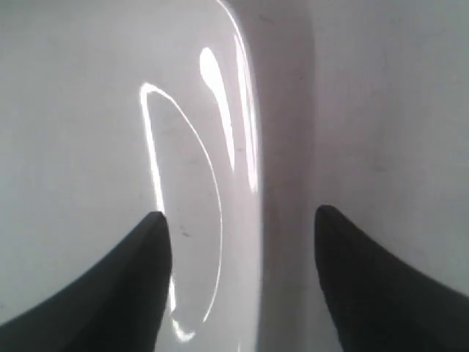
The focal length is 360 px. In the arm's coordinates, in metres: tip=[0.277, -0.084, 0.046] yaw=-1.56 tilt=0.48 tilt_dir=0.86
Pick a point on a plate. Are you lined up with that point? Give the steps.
Plate: pixel (89, 132)
Spot straight below the gripper: (268, 227)
Offset right in the picture: about -0.106 m
Offset up in the picture: about 0.042 m
Picture right, in the arm's axes = (cos(yaw), sin(yaw)) = (cos(-1.56), sin(-1.56)) = (0.011, -1.000)
Picture up, in the arm's axes = (-sin(yaw), cos(yaw)) = (1.000, 0.011)
Move = offset right * picture right + offset up * picture up = -0.106 * (0.011, -1.000) + 0.042 * (1.000, 0.011) = (0.041, 0.106) m
Goal = tip + move = (0.277, -0.084) + (0.041, 0.106) = (0.318, 0.022) m
Distance to move = sqrt(0.041^2 + 0.106^2) = 0.114 m
Lined up (within 0.02 m)? 0.114 >= 0.02, so no
